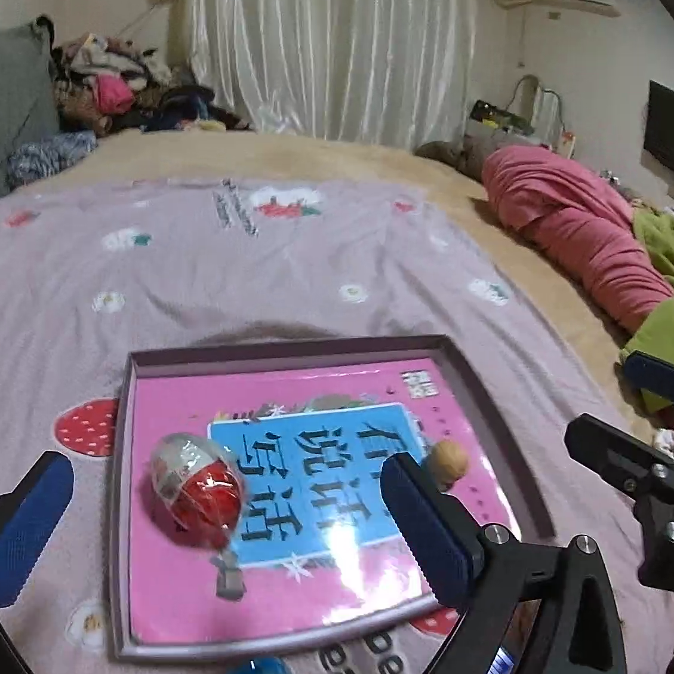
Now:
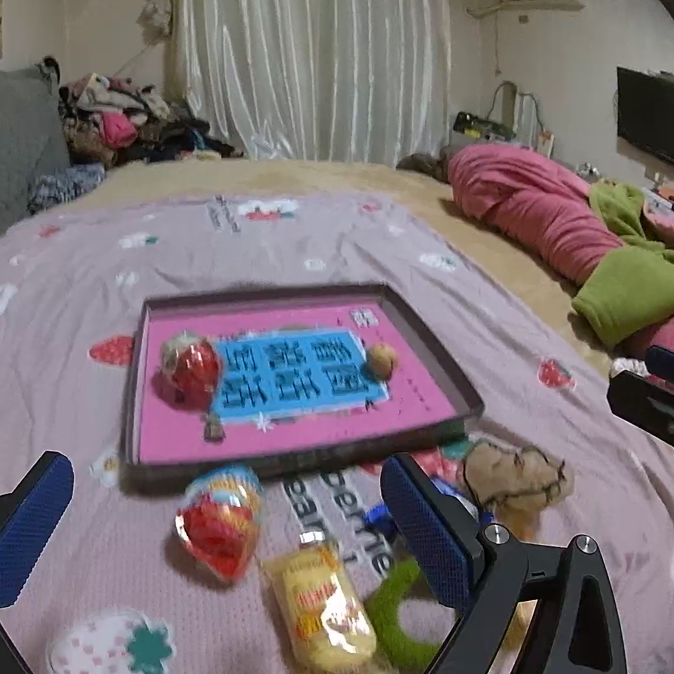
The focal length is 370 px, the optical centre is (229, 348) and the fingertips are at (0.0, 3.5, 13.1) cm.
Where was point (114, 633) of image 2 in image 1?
out of view
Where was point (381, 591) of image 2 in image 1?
out of view
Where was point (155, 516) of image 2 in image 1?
out of view
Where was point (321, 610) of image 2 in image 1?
out of view
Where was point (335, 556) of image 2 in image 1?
out of view
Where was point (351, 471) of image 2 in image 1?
[400, 631]
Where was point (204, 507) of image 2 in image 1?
out of view
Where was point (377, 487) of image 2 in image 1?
[427, 644]
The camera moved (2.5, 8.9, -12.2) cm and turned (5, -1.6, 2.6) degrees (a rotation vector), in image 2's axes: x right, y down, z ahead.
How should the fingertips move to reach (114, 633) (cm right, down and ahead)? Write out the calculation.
Same point in image 1: out of view, so can't triangulate
Depth by eye ≈ 16.1 cm
Right of the camera ≈ -6.8 cm
Down from the camera ≈ 16.8 cm
From the fingertips = (right, down, depth) − fingertips = (-6.8, 16.8, 16.1) − (0.0, 3.5, 13.1) = (-6.8, 13.3, 3.0) cm
Between the fingers? no
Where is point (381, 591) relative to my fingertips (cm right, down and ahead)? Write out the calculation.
Same point in image 1: out of view, so can't triangulate
Depth by eye ≈ 16.0 cm
Right of the camera ≈ 8.5 cm
Down from the camera ≈ 13.6 cm
From the fingertips = (right, down, depth) − fingertips = (8.5, 13.6, 16.0) − (0.0, 3.5, 13.1) = (8.5, 10.1, 2.9) cm
Between the fingers? no
